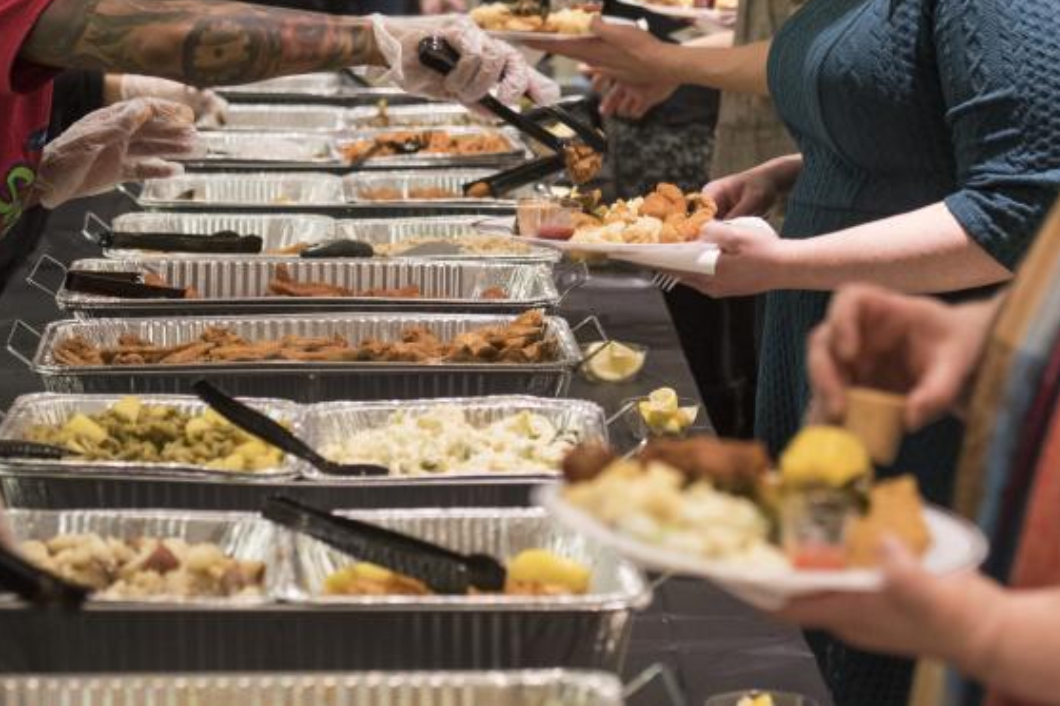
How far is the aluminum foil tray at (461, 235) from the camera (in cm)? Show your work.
Opposite edges: (338, 237), (530, 240)
Real span ≈ 27.1 cm
Apparent span = √((530 - 338)² + (240 - 237)²) = 192 px
Focal length ≈ 2210 px
Depth = focal length · real span / apparent span = 2210 · 27.1 / 192 = 311.9 cm
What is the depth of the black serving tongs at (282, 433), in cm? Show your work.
Opposite edges: (193, 386), (378, 475)
Real span ≈ 18.6 cm
Apparent span = √((378 - 193)² + (475 - 386)²) = 205 px
Depth = focal length · real span / apparent span = 2210 · 18.6 / 205 = 200.5 cm
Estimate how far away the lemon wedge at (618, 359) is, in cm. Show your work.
Opposite edges: (582, 362), (645, 362)
Real span ≈ 6.7 cm
Apparent span = 645 - 582 = 63 px
Depth = focal length · real span / apparent span = 2210 · 6.7 / 63 = 235.0 cm
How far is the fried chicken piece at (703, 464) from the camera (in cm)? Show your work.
Opposite edges: (637, 451), (769, 471)
Real span ≈ 7.7 cm
Apparent span = √((769 - 637)² + (471 - 451)²) = 134 px
Depth = focal length · real span / apparent span = 2210 · 7.7 / 134 = 127.0 cm
